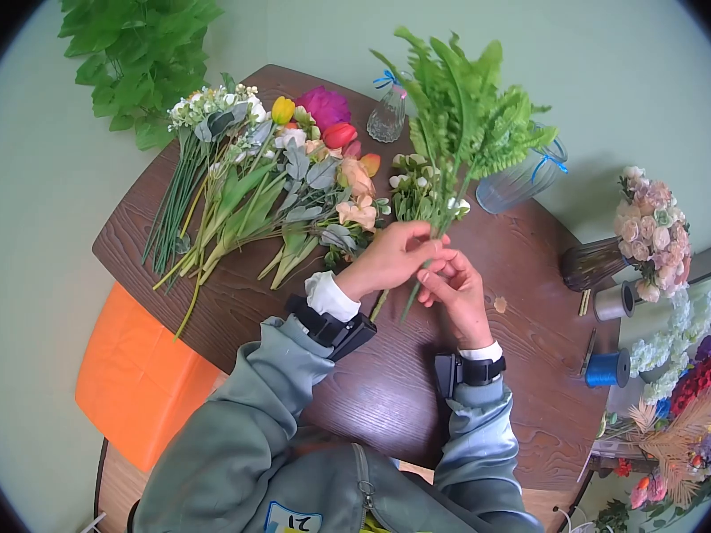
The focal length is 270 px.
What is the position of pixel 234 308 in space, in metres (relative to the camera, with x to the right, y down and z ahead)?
(-0.170, 0.058, 0.352)

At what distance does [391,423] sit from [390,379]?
6.7 centimetres

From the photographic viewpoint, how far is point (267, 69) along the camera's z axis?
529 millimetres

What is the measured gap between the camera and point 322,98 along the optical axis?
0.389m

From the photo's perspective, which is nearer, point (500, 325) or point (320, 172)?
point (320, 172)

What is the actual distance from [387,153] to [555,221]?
0.438 m

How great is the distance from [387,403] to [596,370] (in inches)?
19.68

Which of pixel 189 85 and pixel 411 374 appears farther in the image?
pixel 189 85

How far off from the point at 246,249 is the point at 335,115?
10.15 inches

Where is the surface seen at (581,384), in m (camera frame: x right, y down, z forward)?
(0.510, 0.264, 0.413)

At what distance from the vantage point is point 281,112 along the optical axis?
370 mm

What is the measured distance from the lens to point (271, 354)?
0.865 feet

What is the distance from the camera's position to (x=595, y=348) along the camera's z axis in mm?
430

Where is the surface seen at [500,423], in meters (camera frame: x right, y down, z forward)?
(0.192, 0.207, 0.280)

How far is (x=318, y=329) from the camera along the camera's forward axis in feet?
0.921

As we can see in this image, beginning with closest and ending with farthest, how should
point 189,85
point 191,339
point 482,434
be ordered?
point 482,434
point 191,339
point 189,85

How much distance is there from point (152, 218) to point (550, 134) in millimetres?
602

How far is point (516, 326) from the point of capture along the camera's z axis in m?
0.422

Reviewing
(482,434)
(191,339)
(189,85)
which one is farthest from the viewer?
(189,85)

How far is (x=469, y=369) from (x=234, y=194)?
0.420 metres

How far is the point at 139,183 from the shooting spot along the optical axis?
383 mm

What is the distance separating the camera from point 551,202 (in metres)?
0.512

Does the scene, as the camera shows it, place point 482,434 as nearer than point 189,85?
Yes
